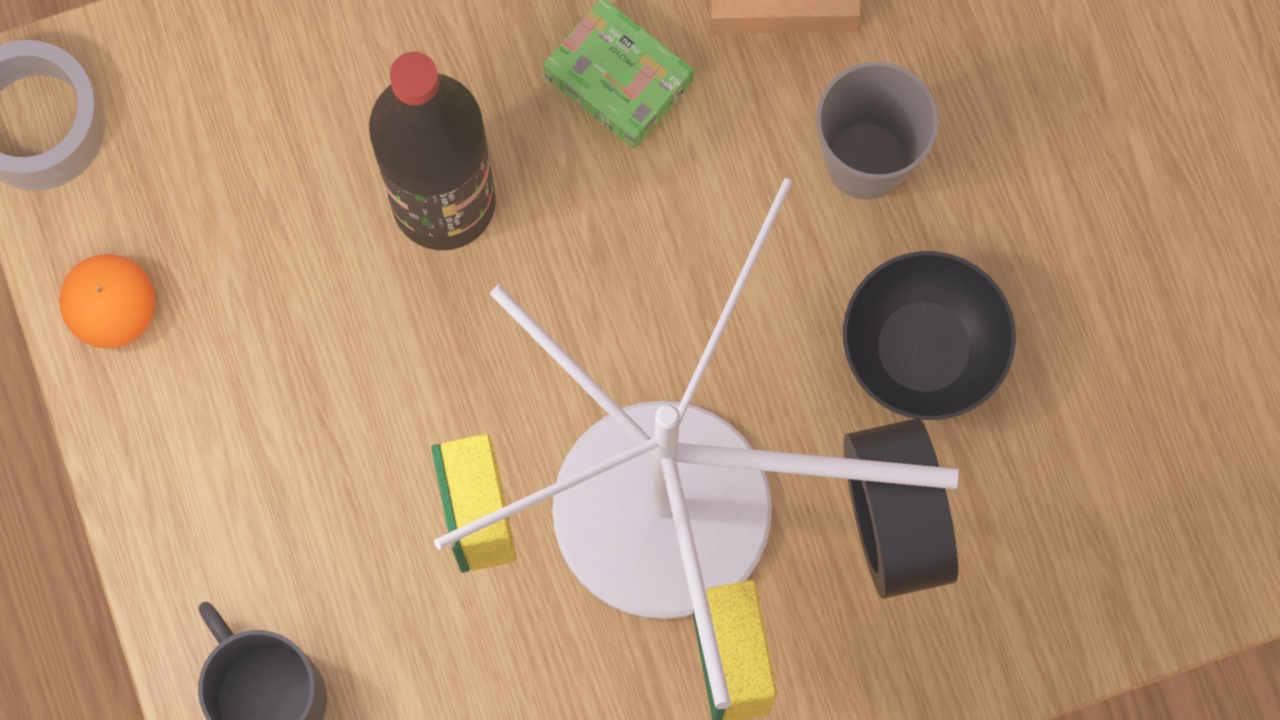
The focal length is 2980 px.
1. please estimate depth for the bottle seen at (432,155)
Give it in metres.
1.9 m
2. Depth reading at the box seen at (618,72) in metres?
2.2 m
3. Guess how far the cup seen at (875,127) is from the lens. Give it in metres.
2.2 m
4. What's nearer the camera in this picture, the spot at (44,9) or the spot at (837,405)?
the spot at (837,405)
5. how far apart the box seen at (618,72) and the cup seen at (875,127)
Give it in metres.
0.2 m
